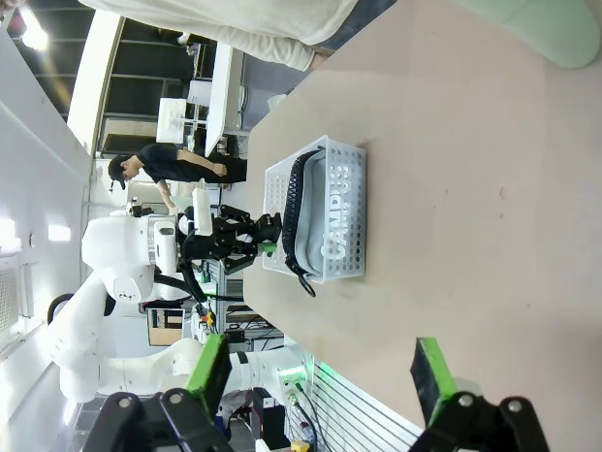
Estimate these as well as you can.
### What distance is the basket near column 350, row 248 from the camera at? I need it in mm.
524 mm

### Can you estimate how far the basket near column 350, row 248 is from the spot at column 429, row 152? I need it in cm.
18.9 cm

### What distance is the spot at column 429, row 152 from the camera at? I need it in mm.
409 mm

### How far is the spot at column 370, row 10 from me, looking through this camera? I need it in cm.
58.9 cm

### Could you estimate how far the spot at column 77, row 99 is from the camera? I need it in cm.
429.1 cm

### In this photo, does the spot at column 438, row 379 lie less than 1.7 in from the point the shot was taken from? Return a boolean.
false

